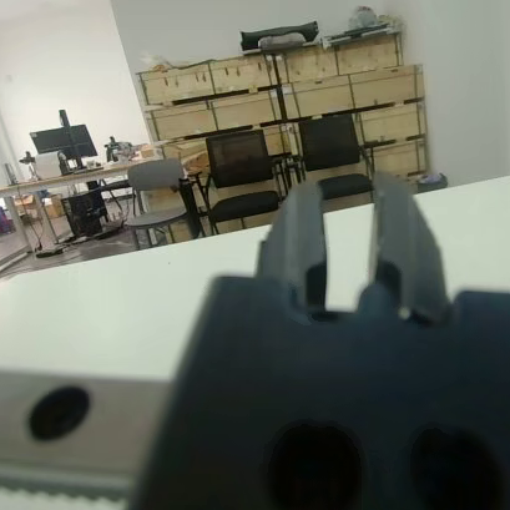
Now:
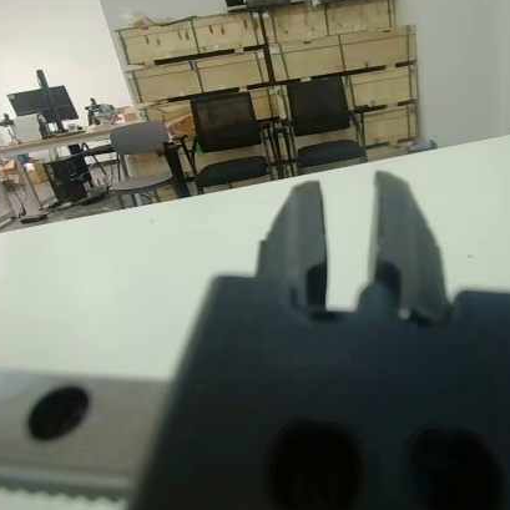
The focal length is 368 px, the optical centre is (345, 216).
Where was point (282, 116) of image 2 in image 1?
[294, 152]
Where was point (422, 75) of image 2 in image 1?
[429, 111]
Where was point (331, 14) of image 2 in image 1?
[341, 55]
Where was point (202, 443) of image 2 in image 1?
on the gripper
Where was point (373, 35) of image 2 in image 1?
[382, 74]
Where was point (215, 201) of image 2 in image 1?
[229, 238]
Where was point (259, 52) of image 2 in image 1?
[273, 92]
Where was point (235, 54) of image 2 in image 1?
[249, 94]
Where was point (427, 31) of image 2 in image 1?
[433, 70]
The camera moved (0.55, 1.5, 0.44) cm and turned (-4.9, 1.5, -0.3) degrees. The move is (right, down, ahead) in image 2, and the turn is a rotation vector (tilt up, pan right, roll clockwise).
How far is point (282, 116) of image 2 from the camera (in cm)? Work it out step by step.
Same point in image 1: (294, 152)
Lens distortion: small
Without the rotation = (294, 152) rotated by (4.9, -1.5, 0.3) degrees = (284, 118)
Disparity in x = 284 - 282 = 2 px, too small to triangulate
Depth by eye ≈ 284.5 cm
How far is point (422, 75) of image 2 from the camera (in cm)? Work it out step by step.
Same point in image 1: (429, 111)
Lens distortion: small
Without the rotation = (429, 111) rotated by (4.9, -1.5, 0.3) degrees = (422, 77)
Disparity in y = 77 - 75 = 2 px, too small to triangulate
Depth by eye ≈ 282.4 cm
